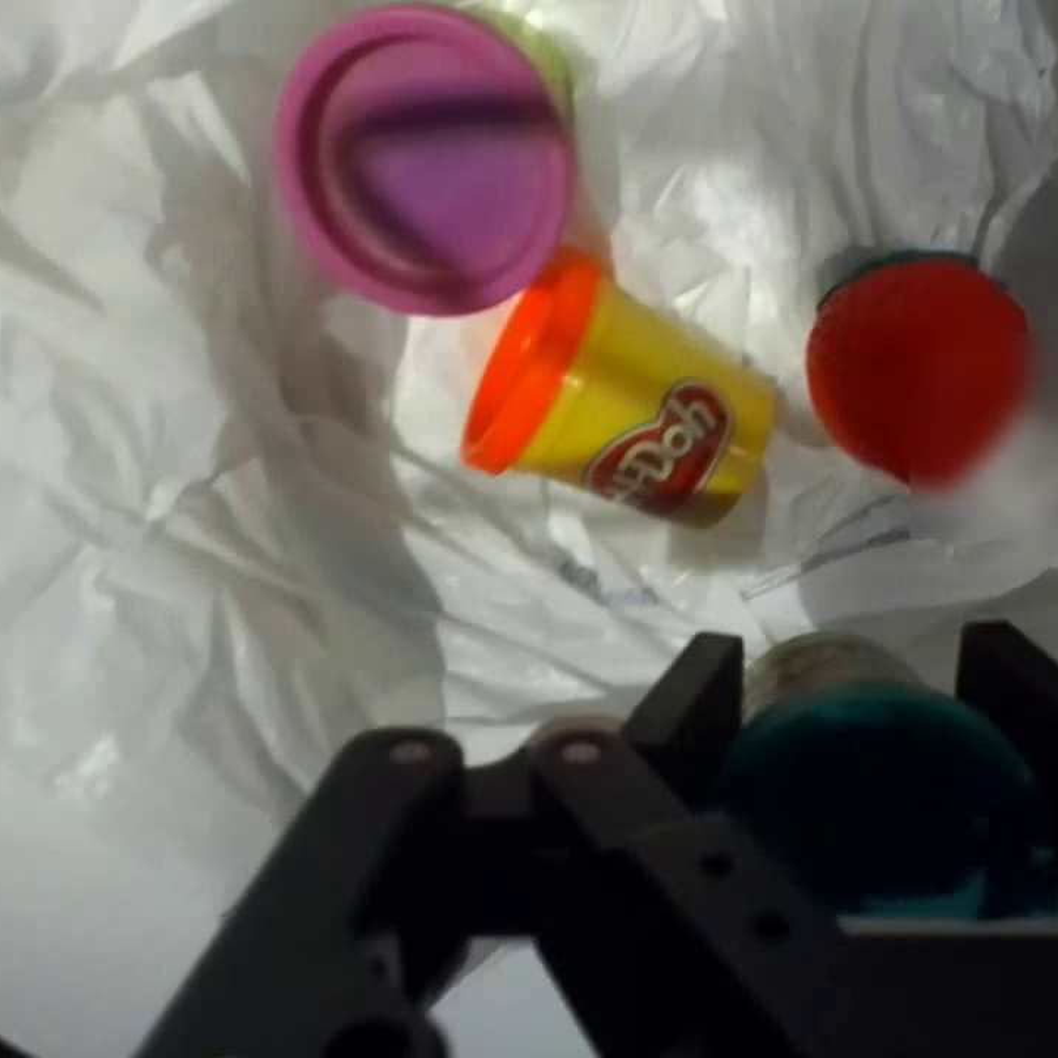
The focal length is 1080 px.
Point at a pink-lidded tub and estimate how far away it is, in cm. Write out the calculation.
Position in the image: (426, 162)
Endpoints: (298, 232), (551, 88)
Size in pixels = sqrt((551 - 298)^2 + (232 - 88)^2) = 291 px
Real size ≈ 5.0 cm
Distance from the camera = focal length * real size / size in pixels = 1080 * 5.0 / 291 = 18.6 cm
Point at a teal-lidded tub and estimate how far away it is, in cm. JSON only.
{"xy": [882, 794], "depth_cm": 13.6}
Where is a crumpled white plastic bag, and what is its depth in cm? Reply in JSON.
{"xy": [178, 617], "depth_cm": 19.7}
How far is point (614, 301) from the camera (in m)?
0.22
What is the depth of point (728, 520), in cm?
25.8
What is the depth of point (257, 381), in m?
0.22
